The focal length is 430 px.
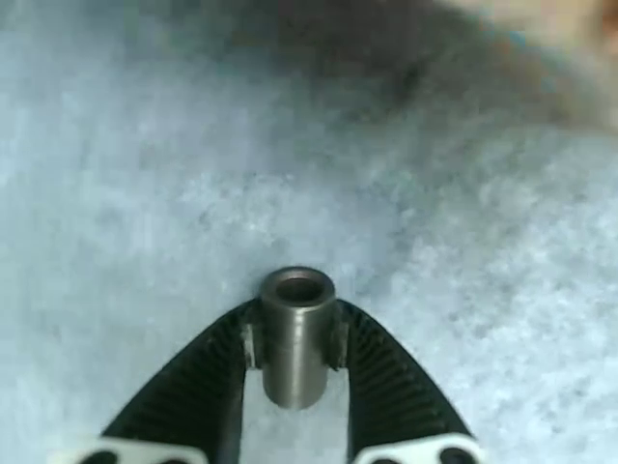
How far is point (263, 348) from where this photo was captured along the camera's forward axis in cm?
11.9

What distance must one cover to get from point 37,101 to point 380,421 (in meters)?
0.102

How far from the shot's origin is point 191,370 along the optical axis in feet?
0.310

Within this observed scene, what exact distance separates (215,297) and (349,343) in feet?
0.142

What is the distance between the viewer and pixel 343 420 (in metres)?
0.152

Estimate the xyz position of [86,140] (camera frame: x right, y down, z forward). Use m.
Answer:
(-0.057, -0.022, 0.106)

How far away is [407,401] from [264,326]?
43 millimetres

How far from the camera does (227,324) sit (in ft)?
0.368

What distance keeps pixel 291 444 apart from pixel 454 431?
0.098 m

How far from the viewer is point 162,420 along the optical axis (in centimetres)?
8.1

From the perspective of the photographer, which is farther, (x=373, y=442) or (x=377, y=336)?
(x=377, y=336)

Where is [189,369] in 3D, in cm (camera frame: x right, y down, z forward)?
(-2.8, 3.0, 9.5)

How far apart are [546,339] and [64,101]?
5.56 inches

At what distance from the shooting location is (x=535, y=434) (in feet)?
0.489

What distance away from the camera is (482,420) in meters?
0.146

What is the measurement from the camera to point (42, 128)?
10.3 centimetres

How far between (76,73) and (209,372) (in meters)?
0.072

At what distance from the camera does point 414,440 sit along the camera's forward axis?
78 mm

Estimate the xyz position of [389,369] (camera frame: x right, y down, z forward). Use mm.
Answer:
(15, 30, 96)

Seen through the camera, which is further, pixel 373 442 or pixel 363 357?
pixel 363 357
